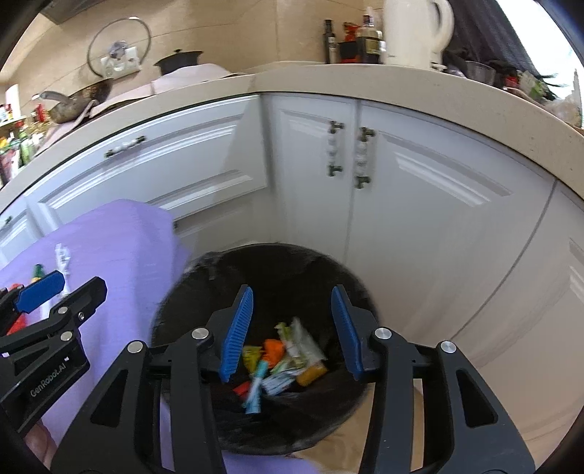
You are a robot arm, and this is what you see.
1. Is the bin at x=277, y=263 at less than 20 centimetres from the camera? (Y/N)
N.
2. Next: pixel x=225, y=49 or pixel x=221, y=322, which is closer to the camera?
Pixel x=221, y=322.
3. What depth does the camera see pixel x=262, y=335 at (centimetres)?
Approx. 38.0 centimetres.
4. Depth estimate for pixel x=275, y=63, please. Answer in centimetres.
Approx. 62.8 centimetres.
5. Camera distance of pixel x=335, y=131 (centimetres)?
Approx. 39.0 centimetres.
6. Based on this photo, what's the distance between pixel x=225, y=49 and the bin at x=277, y=263 (centimetres)?
Approx. 117.3 centimetres.
7. Work out how far pixel x=290, y=287 is from the camera's viewpoint. Answer in centimetres.
Approx. 34.9 centimetres.
